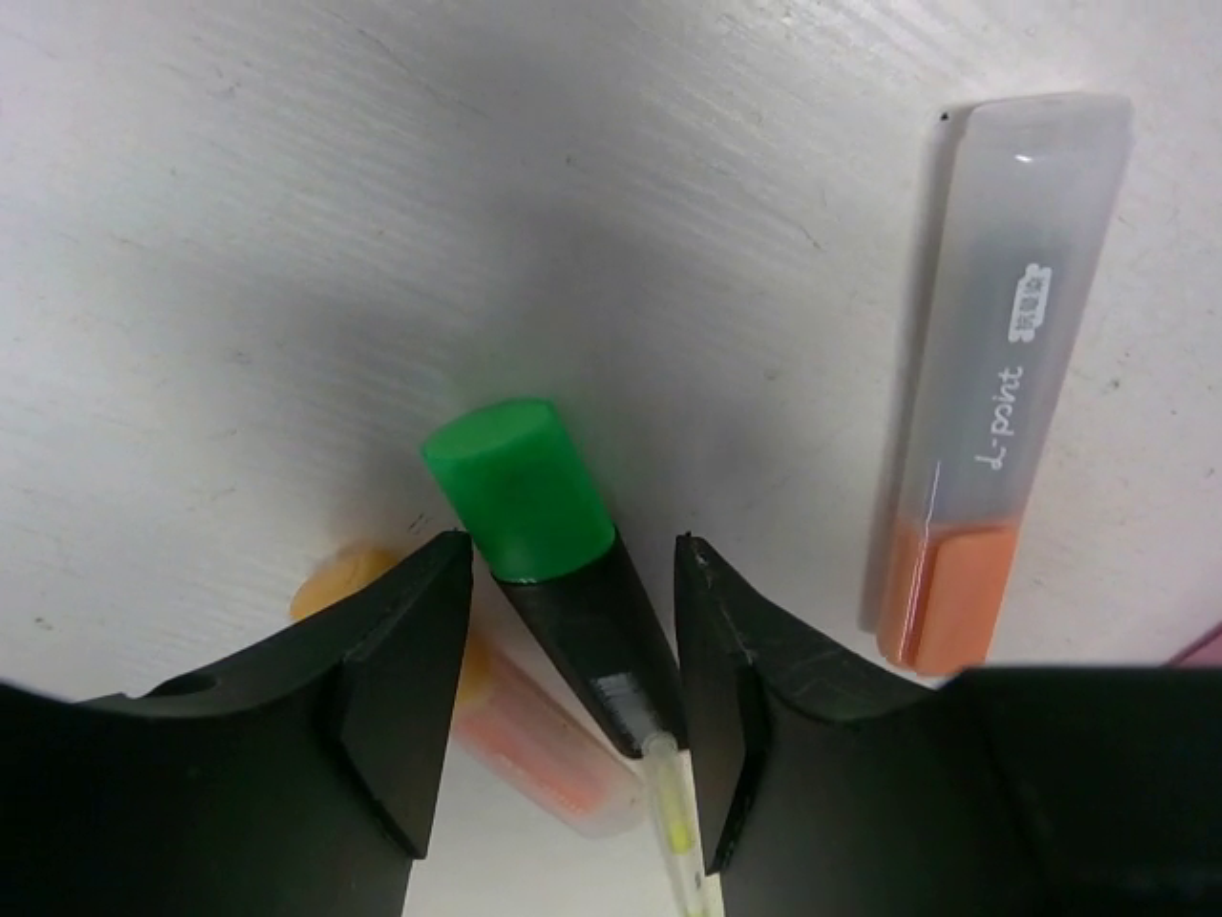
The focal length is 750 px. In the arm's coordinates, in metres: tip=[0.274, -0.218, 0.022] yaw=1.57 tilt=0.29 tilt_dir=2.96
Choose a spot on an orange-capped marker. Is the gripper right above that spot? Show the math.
Orange-capped marker: pixel (993, 383)
Spot straight below the gripper: (569, 550)
Offset right in the image ~ 0.072 m
Offset up in the image ~ 0.038 m
Image right, in the arm's axes = (cos(yaw), sin(yaw)) = (cos(1.57), sin(1.57)) = (0.001, 1.000)
Image up, in the arm's axes = (-sin(yaw), cos(yaw)) = (-1.000, 0.001)
Move = offset right * image right + offset up * image up = 0.072 * (0.001, 1.000) + 0.038 * (-1.000, 0.001) = (-0.038, 0.072) m
Goal = tip + move = (0.274, -0.218) + (-0.038, 0.072) = (0.236, -0.146) m
Distance to move = sqrt((-0.038)**2 + 0.072**2) = 0.081 m
Lined up (within 0.02 m)? 0.081 >= 0.02, so no
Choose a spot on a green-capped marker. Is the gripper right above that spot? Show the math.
Green-capped marker: pixel (520, 493)
Spot straight below the gripper: (569, 550)
Offset right in the image ~ -0.008 m
Offset up in the image ~ 0.018 m
Image right, in the arm's axes = (cos(yaw), sin(yaw)) = (cos(1.57), sin(1.57)) = (0.001, 1.000)
Image up, in the arm's axes = (-sin(yaw), cos(yaw)) = (-1.000, 0.001)
Move = offset right * image right + offset up * image up = -0.008 * (0.001, 1.000) + 0.018 * (-1.000, 0.001) = (-0.018, -0.008) m
Goal = tip + move = (0.274, -0.218) + (-0.018, -0.008) = (0.256, -0.226) m
Distance to move = sqrt((-0.018)**2 + (-0.008)**2) = 0.01970 m
Lined up (within 0.02 m)? 0.01970 < 0.02, so yes
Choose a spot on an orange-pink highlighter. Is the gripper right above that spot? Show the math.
Orange-pink highlighter: pixel (526, 746)
Spot straight below the gripper: (569, 550)
Offset right in the image ~ -0.013 m
Offset up in the image ~ -0.063 m
Image right, in the arm's axes = (cos(yaw), sin(yaw)) = (cos(1.57), sin(1.57)) = (0.001, 1.000)
Image up, in the arm's axes = (-sin(yaw), cos(yaw)) = (-1.000, 0.001)
Move = offset right * image right + offset up * image up = -0.013 * (0.001, 1.000) + (-0.063) * (-1.000, 0.001) = (0.063, -0.013) m
Goal = tip + move = (0.274, -0.218) + (0.063, -0.013) = (0.337, -0.231) m
Distance to move = sqrt(0.063**2 + (-0.013)**2) = 0.064 m
Lined up (within 0.02 m)? 0.064 >= 0.02, so no
